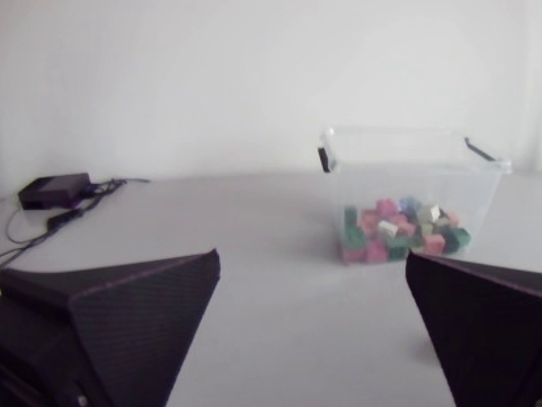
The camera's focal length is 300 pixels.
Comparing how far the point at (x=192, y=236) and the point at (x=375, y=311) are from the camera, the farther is the point at (x=192, y=236).
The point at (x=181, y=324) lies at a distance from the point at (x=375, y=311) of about 33.5cm.
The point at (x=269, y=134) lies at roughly 75.2cm from the camera.
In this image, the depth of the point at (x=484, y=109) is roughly 69.5cm.
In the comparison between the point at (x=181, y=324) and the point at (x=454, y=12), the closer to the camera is the point at (x=181, y=324).
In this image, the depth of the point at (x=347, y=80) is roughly 68.1cm.
